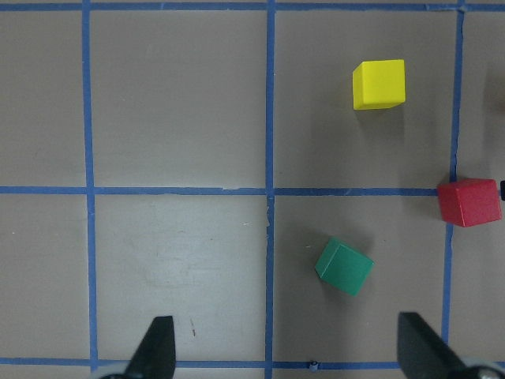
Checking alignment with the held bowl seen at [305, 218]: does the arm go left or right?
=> No held bowl in view, so I can't say.
What distance is the red block from the robot's fingertips?
=> 37.0 centimeters
